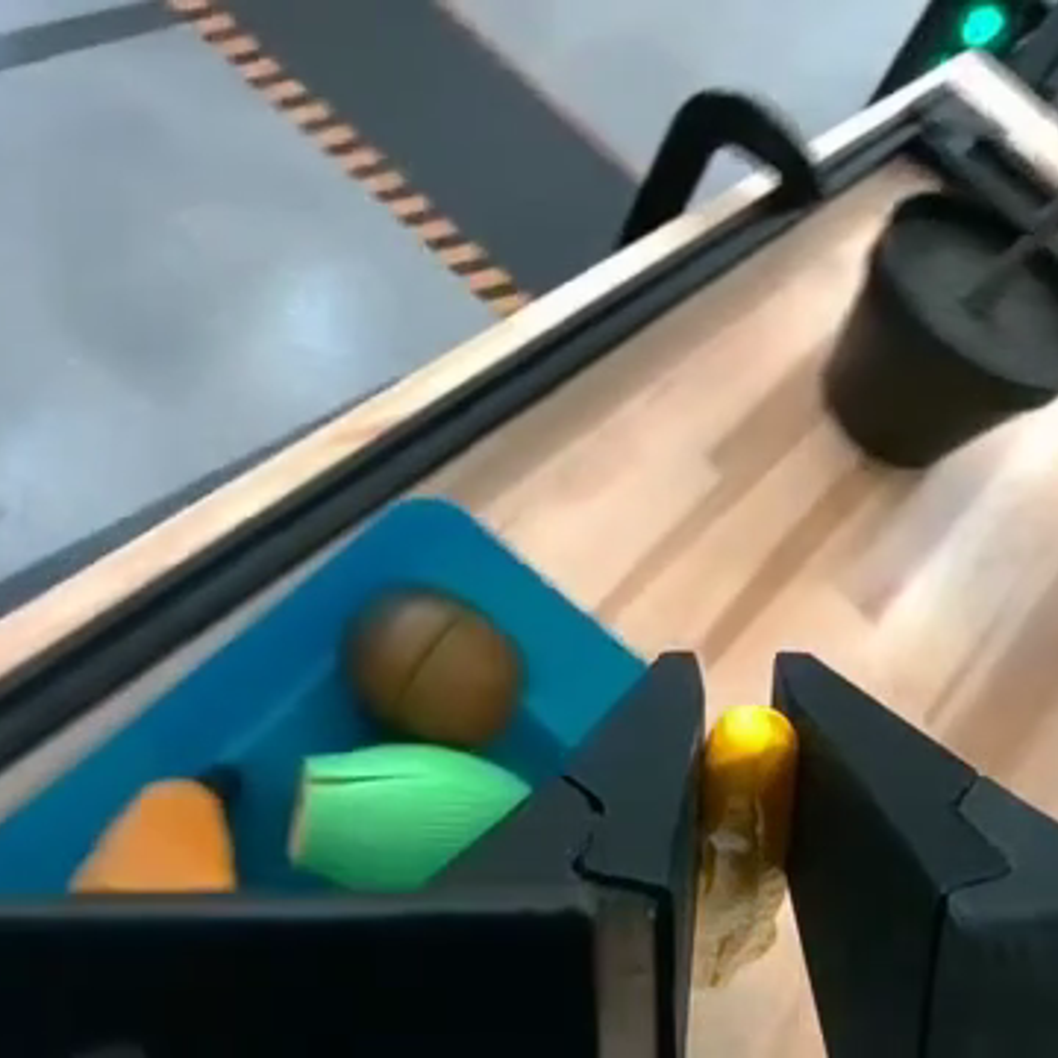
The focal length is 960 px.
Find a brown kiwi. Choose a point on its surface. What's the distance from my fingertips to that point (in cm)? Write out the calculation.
Where the fingertips would meet: pixel (752, 704), depth ≈ 11.0 cm
Brown kiwi: pixel (439, 662), depth ≈ 31.7 cm
Ahead = object depth − fingertip depth = 31.7 − 11.0 = 20.7 cm
Right of the fingertips ≈ -8.5 cm
Down from the fingertips ≈ 2.2 cm
Distance = √(ahead² + right² + down²) = √(20.7² + (-8.5)² + 2.2²) = 22.5 cm
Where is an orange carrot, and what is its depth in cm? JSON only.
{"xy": [154, 839], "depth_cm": 27.0}
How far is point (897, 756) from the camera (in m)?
0.078
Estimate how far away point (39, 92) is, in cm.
151.0
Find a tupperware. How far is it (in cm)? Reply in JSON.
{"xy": [277, 662], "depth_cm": 31.1}
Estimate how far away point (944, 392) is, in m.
0.436
